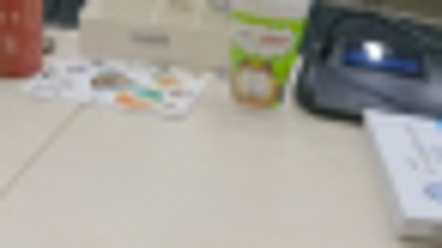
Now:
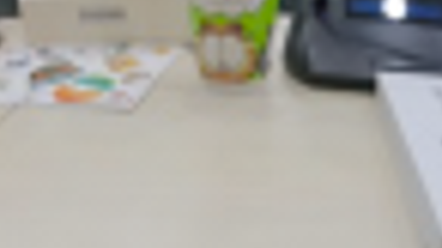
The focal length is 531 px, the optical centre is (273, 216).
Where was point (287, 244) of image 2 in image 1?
[302, 218]
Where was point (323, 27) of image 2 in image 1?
[326, 70]
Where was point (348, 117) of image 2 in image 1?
[341, 140]
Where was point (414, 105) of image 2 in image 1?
[390, 135]
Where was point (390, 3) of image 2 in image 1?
[379, 55]
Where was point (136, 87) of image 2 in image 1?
[182, 101]
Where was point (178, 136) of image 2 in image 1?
[219, 141]
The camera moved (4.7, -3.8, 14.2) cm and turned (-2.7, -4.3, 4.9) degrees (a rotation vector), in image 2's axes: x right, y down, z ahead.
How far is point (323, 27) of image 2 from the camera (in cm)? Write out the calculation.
Same point in image 1: (326, 70)
Lens distortion: too large to triangulate
Depth by eye ≈ 45.8 cm
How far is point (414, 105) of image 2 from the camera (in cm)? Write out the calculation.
Same point in image 1: (390, 135)
Lens distortion: too large to triangulate
Depth by eye ≈ 36.9 cm
